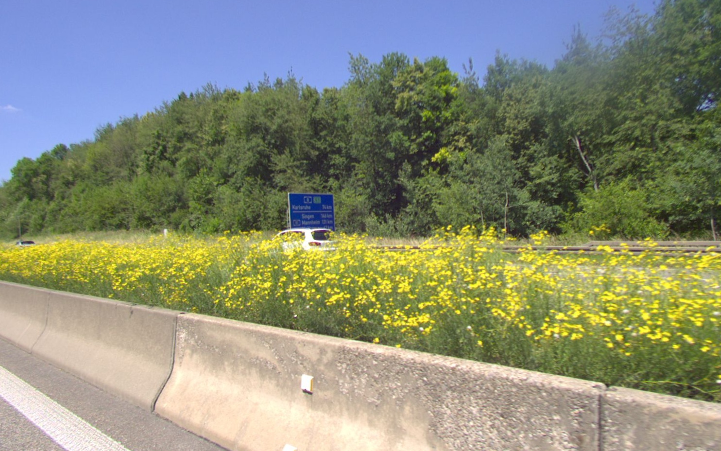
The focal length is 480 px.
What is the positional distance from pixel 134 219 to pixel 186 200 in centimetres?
968

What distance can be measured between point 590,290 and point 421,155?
1672 inches

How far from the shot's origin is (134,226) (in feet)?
207

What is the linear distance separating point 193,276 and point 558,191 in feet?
114

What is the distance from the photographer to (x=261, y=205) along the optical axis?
153 ft

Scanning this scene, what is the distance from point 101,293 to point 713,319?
6437mm

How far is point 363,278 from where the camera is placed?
130 inches

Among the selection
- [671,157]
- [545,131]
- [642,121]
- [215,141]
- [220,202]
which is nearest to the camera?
[671,157]

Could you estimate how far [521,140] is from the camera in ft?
120

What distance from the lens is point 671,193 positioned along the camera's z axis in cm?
2586

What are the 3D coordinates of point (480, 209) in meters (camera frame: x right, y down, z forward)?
(9.28, -1.20, 37.92)

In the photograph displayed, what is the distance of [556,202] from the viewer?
37.1 meters

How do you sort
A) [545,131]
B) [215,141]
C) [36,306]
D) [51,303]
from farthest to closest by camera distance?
1. [215,141]
2. [545,131]
3. [36,306]
4. [51,303]

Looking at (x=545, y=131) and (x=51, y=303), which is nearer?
(x=51, y=303)

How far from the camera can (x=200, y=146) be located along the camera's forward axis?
220ft

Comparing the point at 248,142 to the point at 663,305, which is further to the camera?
the point at 248,142

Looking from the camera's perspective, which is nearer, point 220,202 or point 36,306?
point 36,306

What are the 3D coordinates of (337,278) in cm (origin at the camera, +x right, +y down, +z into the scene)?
(-17, 38, 355)

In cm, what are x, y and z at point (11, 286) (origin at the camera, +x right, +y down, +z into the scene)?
(-567, 97, 773)

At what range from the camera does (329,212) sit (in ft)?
121

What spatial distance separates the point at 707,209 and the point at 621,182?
513cm

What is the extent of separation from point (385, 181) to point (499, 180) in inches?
693

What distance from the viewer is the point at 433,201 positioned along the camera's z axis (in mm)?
38882
